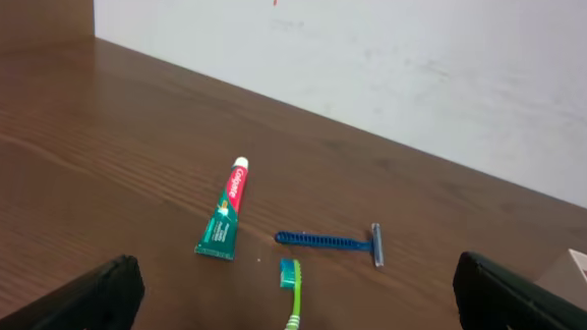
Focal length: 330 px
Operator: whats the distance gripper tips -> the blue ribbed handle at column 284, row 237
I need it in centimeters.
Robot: 24.1 cm.
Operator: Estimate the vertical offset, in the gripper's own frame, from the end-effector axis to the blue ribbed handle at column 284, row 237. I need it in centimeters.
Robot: 14.9 cm down.
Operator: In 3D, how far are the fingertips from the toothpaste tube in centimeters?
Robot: 21.7 cm.
